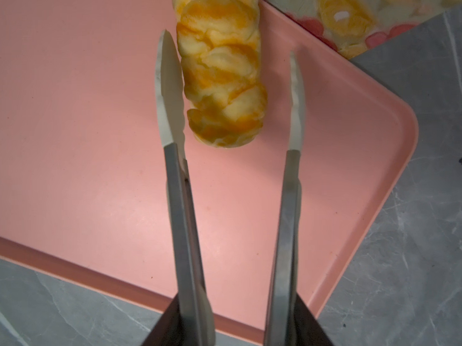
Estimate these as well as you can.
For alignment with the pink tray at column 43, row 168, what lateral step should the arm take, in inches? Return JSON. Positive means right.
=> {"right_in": -6.3}
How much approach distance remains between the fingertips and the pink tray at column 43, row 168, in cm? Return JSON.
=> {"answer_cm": 10.3}
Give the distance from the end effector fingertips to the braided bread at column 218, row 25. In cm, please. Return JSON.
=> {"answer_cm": 14.7}
